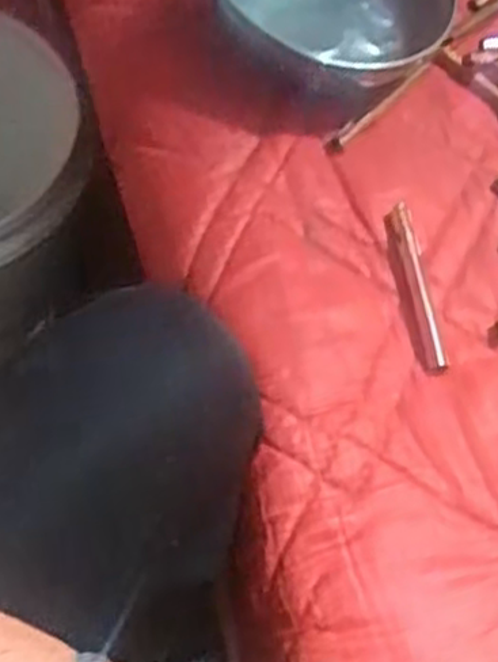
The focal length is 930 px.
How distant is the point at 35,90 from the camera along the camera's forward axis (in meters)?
0.899

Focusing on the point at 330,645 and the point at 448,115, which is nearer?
the point at 330,645

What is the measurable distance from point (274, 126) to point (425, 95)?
0.306 feet

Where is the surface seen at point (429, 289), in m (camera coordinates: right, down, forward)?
(0.089, -0.020, 0.458)

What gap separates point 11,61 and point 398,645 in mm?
684

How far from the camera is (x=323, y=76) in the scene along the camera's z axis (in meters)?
0.479

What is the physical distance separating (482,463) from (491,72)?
239 millimetres

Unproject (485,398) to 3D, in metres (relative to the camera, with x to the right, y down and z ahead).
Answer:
(0.109, 0.031, 0.428)

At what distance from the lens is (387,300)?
1.486 ft

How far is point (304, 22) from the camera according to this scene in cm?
54.2

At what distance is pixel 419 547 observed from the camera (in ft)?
1.260

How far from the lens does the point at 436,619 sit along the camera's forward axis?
1.213ft

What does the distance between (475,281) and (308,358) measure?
0.342 feet

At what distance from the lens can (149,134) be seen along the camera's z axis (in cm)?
51.3

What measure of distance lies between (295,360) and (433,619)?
0.406 feet

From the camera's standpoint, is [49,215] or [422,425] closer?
[422,425]

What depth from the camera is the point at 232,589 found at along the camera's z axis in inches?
15.22

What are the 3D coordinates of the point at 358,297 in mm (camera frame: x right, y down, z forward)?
(53, -16, 451)

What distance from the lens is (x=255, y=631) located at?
37.4cm

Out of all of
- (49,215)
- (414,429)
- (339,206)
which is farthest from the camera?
(49,215)

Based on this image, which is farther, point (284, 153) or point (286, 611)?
point (284, 153)

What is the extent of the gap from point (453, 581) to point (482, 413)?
8.1cm

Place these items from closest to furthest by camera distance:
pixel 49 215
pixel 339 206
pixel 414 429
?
pixel 414 429 < pixel 339 206 < pixel 49 215
